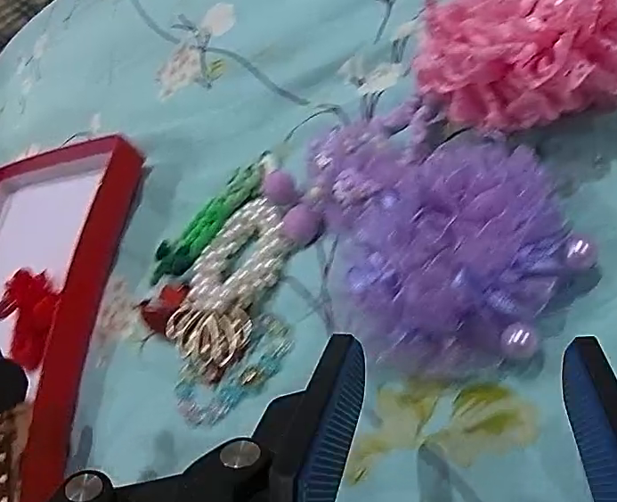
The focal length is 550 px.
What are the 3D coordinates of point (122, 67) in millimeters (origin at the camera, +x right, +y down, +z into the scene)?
(-153, -136, 400)

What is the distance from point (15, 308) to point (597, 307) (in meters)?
0.331

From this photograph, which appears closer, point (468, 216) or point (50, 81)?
point (468, 216)

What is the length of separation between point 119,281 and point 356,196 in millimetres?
176

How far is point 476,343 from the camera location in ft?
0.506

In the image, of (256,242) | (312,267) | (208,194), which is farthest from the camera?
(208,194)

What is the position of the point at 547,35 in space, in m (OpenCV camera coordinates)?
(0.073, -0.069, 0.153)

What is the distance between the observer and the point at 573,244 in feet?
0.476

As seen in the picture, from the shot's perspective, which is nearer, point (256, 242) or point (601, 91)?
point (601, 91)

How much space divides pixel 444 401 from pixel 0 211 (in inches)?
17.21

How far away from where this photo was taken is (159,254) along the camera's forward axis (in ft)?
0.959

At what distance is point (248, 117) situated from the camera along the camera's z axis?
31.7 centimetres

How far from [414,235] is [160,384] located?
16.8cm

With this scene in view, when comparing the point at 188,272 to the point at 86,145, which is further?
the point at 86,145

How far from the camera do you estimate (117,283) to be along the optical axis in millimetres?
320

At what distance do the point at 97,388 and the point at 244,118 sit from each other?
177mm

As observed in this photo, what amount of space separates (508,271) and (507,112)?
2.27 inches

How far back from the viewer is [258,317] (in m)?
0.243

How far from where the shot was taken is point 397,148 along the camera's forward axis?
0.210 metres

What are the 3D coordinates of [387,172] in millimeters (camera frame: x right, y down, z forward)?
(30, -30, 208)

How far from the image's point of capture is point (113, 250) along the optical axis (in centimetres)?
32.8

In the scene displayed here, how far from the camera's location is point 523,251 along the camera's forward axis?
14.7 centimetres

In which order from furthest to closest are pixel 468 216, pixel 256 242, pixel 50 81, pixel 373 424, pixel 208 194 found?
1. pixel 50 81
2. pixel 208 194
3. pixel 256 242
4. pixel 373 424
5. pixel 468 216
